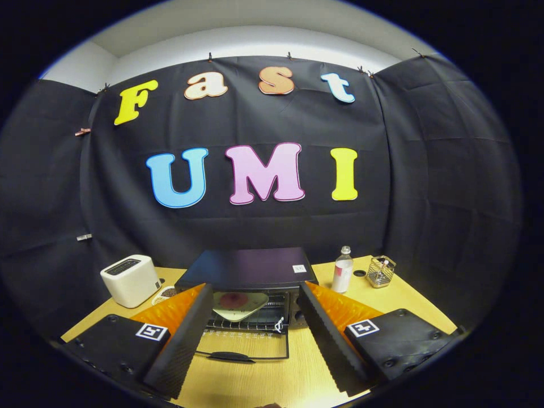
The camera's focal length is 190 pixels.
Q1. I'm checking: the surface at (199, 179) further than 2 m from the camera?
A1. No.

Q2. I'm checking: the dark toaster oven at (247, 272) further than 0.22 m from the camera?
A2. Yes.

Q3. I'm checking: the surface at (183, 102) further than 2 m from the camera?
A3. No.

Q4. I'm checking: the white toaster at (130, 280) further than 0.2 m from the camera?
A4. Yes.

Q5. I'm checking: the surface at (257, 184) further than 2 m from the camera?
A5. No.

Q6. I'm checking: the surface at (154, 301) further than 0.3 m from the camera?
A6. Yes.

